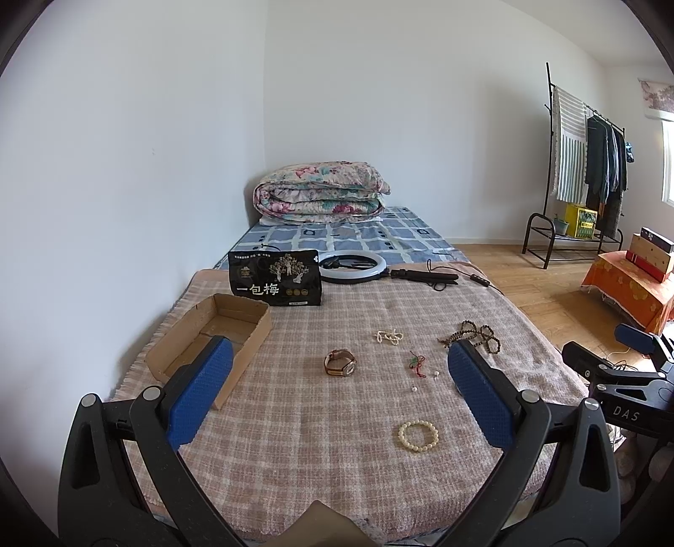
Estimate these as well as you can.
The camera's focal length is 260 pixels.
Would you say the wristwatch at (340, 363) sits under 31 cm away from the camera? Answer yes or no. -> no
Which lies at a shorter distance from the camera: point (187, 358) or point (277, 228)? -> That's point (187, 358).
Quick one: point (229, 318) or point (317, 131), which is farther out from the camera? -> Point (317, 131) is further.
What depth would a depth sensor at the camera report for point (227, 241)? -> The depth is 109 cm.
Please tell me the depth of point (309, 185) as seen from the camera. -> Close to 133 cm.
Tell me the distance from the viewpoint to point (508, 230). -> Around 198 cm.
